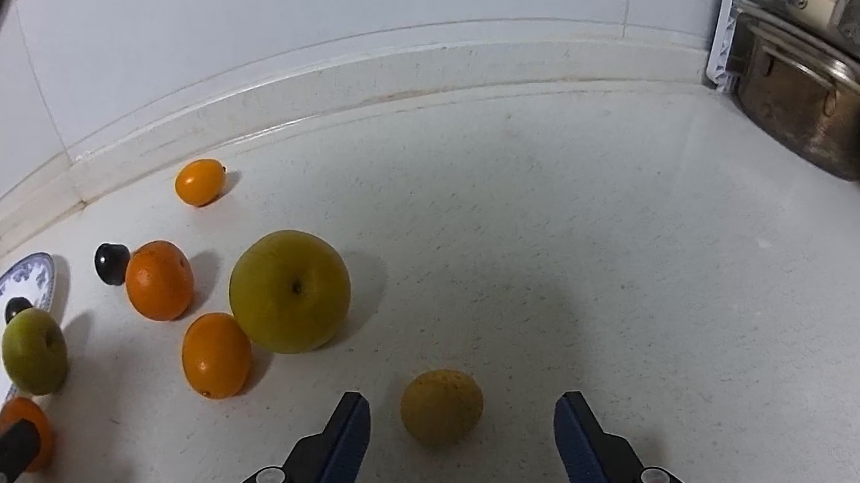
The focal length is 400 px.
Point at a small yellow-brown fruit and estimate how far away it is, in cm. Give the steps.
Position in the image: (442, 407)
Edge pixels: (414, 379), (468, 433)
Apparent size = √((468 - 414)² + (433 - 379)²) = 76 px
True size ≈ 2.5 cm
Depth = focal length × true size / apparent size = 400 × 2.5 / 76 = 13.2 cm
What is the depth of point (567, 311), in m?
0.169
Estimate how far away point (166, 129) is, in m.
0.258
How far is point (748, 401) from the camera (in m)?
0.134
